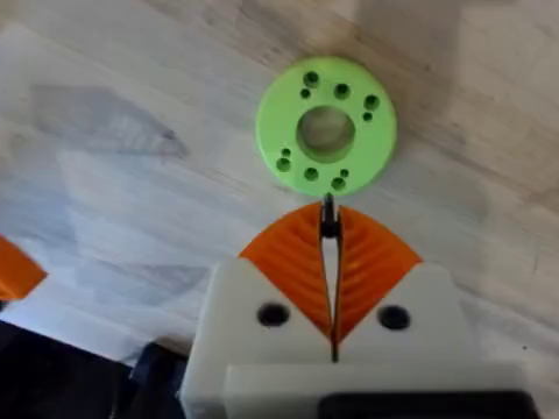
Query: In the real world, how wide is the green disc at pixel <325, 114> in centimetres?
Result: 8.6 cm.
Query: What is the distance between the camera and the green disc at pixel <325, 114> in centimetres?
Result: 28.0 cm.
